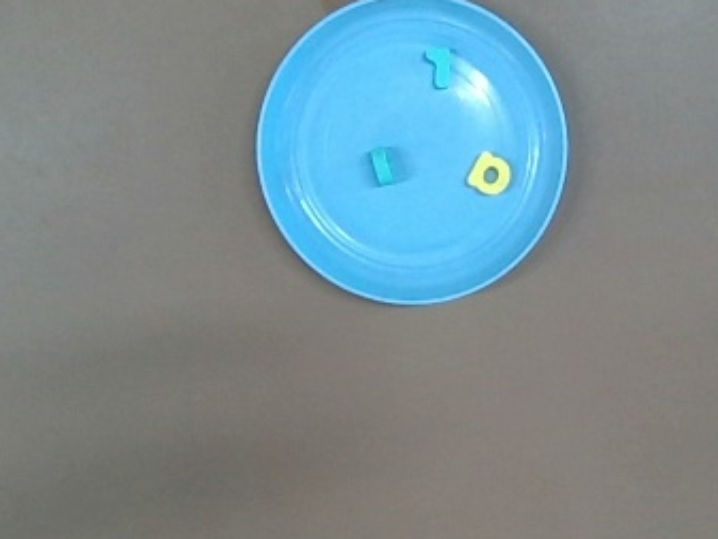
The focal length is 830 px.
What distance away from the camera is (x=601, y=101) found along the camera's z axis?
0.532m

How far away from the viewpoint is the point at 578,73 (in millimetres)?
530

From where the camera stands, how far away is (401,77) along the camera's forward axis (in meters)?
0.535

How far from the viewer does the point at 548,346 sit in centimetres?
56.0

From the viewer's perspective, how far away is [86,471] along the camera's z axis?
60.1cm

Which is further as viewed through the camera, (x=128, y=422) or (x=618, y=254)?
(x=128, y=422)

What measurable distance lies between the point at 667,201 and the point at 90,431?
1.411ft

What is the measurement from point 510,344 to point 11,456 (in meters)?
0.362

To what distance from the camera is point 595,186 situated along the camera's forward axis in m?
0.541

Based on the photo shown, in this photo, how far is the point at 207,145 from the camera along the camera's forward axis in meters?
0.558

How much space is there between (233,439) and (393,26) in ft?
0.993

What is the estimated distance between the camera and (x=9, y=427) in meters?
0.601

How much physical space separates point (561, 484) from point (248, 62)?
0.360 m

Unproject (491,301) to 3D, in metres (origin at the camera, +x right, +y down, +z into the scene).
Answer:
(0.090, 0.022, 0.558)

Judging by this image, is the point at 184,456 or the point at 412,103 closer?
the point at 412,103

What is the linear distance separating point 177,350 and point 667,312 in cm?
33.8

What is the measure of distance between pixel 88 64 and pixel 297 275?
0.196 m

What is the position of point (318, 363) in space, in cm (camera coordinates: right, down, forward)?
(-2.7, 6.5, 57.5)

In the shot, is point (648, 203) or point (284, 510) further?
point (284, 510)

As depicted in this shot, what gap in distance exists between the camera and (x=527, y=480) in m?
0.576

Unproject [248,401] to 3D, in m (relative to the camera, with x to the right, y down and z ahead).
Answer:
(-0.076, 0.092, 0.583)
